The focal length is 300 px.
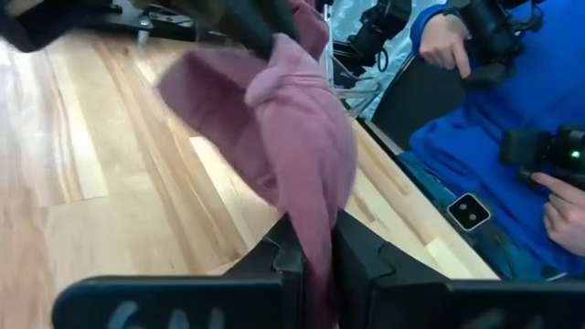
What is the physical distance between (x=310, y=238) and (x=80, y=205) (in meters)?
0.224

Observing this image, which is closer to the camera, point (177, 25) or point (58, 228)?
point (58, 228)

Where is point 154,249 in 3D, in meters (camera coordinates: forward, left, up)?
(0.228, 0.108, -0.063)

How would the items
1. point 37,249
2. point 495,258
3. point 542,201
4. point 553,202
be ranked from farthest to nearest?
point 542,201
point 553,202
point 495,258
point 37,249

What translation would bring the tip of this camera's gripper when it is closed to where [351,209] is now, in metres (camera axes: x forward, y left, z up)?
(0.256, -0.060, -0.034)

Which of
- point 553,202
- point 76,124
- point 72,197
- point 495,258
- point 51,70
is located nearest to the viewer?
point 72,197

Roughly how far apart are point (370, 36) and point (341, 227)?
0.791 metres

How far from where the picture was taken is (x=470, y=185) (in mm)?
610

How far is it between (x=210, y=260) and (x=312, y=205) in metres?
0.187

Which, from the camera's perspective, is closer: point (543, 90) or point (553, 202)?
point (553, 202)

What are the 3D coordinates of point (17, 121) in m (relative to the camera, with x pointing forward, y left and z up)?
(0.249, 0.235, 0.039)

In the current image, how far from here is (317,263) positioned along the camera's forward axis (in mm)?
77

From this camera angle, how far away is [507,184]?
22.64 inches

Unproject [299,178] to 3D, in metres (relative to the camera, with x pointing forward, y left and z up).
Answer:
(0.085, -0.001, -0.003)

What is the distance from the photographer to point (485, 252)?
1.403ft

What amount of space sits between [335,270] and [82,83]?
1.144 ft

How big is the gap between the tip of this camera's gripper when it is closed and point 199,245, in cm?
17.0

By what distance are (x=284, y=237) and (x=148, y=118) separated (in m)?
0.297

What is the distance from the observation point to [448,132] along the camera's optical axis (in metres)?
0.682

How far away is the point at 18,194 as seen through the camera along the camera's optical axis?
21.1cm

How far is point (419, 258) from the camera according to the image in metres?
0.360

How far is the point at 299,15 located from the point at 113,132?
214mm

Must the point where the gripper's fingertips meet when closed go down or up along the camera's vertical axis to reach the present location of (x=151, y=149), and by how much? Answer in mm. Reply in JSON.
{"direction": "up", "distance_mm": 37}

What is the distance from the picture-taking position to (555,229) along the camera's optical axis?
0.469m

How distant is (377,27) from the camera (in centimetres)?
74.9

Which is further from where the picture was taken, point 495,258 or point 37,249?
point 495,258

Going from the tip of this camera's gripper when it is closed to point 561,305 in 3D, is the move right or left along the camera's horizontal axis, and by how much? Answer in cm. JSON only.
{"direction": "right", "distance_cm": 2.3}
